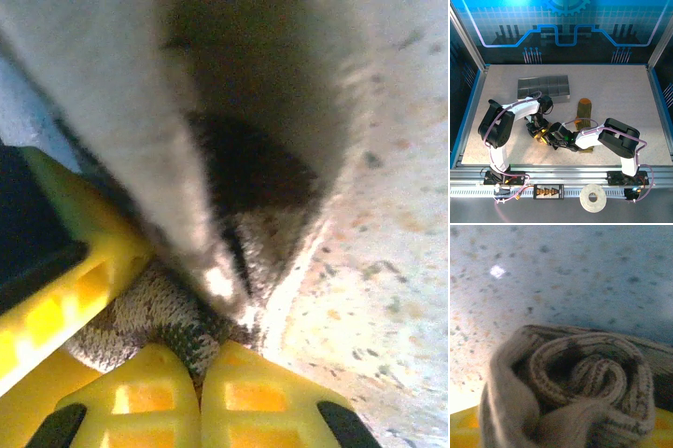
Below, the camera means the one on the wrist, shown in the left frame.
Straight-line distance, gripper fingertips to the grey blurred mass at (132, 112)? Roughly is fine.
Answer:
About 7 cm
